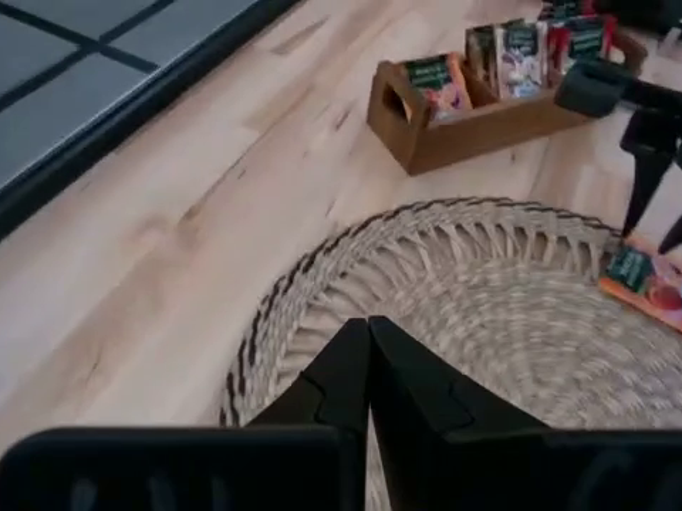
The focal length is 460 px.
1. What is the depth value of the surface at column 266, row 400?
26.0 cm
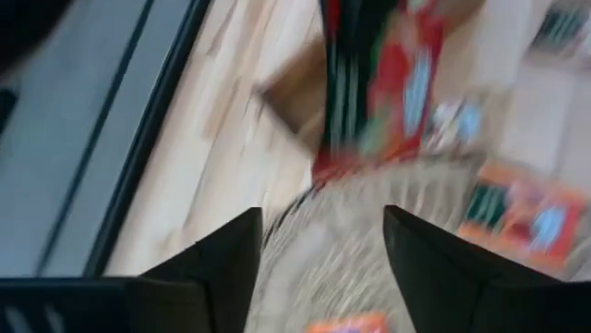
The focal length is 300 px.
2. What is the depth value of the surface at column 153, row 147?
41.2 cm
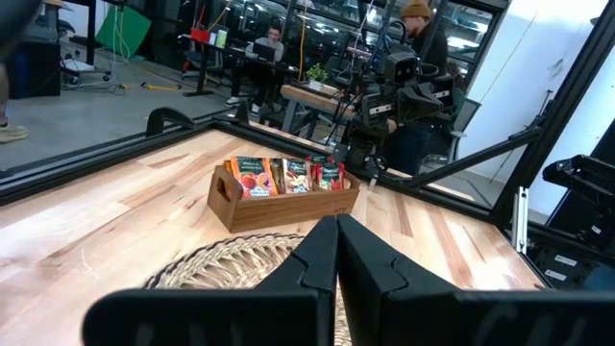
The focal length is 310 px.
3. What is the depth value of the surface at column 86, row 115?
274.2 cm
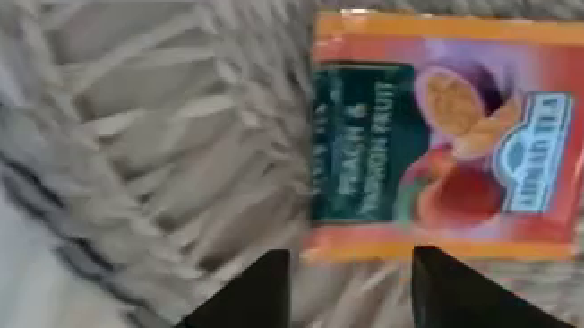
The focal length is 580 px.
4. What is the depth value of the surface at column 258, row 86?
14.1 cm
